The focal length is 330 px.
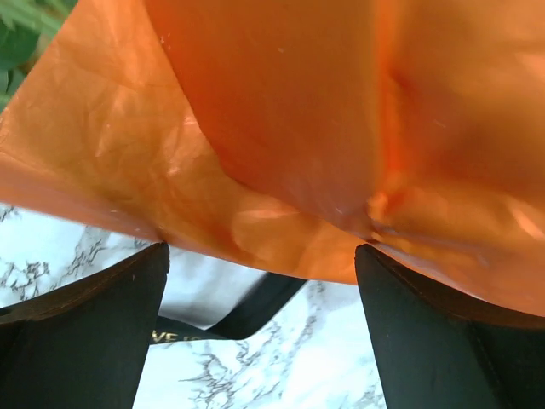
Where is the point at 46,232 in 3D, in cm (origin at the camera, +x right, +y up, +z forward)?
(-12.8, -1.3, 18.5)

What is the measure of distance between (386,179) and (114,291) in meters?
0.091

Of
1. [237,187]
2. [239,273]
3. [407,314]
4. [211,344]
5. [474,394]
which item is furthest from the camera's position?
[211,344]

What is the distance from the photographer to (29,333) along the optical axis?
0.065m

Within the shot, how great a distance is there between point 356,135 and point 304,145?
0.062 feet

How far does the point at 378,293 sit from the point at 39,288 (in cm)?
20.0

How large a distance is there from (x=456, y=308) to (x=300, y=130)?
6.6 cm

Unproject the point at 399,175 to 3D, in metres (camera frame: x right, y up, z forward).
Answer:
(0.040, 0.010, 0.106)

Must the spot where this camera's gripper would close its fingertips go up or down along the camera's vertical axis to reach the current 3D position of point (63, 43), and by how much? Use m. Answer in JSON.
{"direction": "up", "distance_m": 0.070}

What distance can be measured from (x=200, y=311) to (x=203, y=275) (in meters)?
0.031

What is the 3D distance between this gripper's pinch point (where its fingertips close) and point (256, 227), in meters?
0.011

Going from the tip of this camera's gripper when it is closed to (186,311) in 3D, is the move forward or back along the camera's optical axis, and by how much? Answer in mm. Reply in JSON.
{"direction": "forward", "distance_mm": 79}

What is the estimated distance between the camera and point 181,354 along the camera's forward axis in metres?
0.247

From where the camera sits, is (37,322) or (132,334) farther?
(132,334)

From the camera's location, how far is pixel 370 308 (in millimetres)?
127

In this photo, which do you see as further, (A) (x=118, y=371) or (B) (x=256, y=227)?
(B) (x=256, y=227)

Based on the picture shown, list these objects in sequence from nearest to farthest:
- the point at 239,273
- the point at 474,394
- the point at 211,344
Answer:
the point at 474,394 < the point at 239,273 < the point at 211,344

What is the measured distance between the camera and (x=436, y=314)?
7.6cm

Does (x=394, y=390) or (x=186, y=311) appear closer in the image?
(x=394, y=390)

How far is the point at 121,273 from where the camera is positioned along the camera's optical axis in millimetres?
105

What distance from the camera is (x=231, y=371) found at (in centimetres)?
26.4

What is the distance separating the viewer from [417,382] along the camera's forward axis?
3.41 inches

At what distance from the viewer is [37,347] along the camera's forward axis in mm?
68

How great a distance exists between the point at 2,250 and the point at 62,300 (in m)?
0.143

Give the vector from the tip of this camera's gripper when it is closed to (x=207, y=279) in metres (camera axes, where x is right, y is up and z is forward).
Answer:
(-0.038, -0.028, 0.069)

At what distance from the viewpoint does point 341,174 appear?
0.366ft

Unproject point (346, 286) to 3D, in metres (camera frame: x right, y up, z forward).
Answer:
(0.052, -0.057, 0.241)
